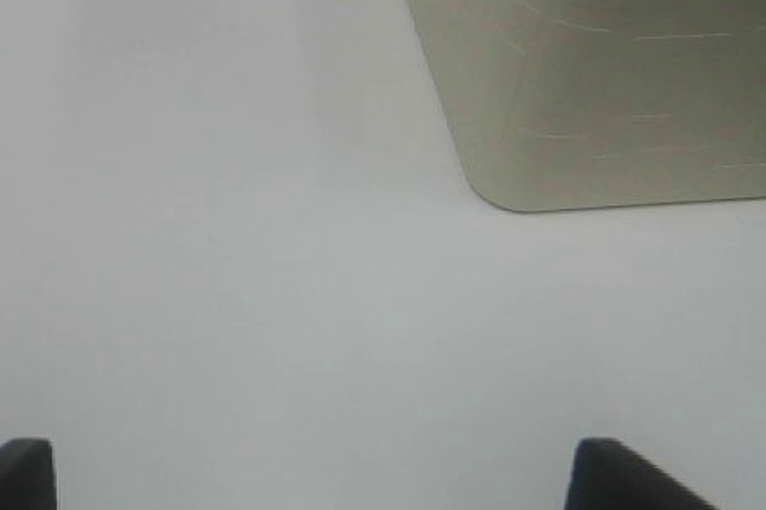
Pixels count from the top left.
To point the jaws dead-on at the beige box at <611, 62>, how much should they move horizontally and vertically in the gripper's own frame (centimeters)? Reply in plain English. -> About 13.6 centimetres right and 3.2 centimetres up.
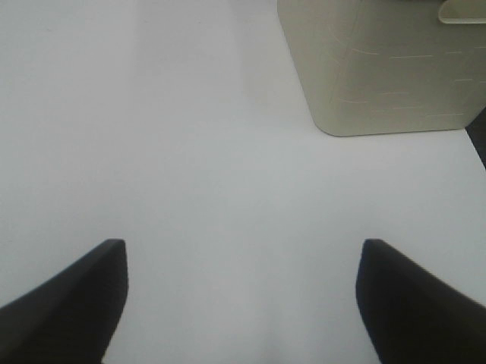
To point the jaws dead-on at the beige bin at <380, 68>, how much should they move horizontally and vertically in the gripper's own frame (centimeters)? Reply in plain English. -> About 13.7 centimetres right and 3.2 centimetres up.
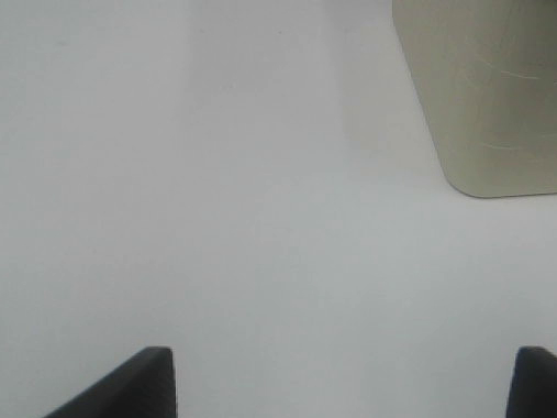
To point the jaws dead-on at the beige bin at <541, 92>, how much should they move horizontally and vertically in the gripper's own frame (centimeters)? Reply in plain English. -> About 13.5 centimetres right and 3.6 centimetres up.
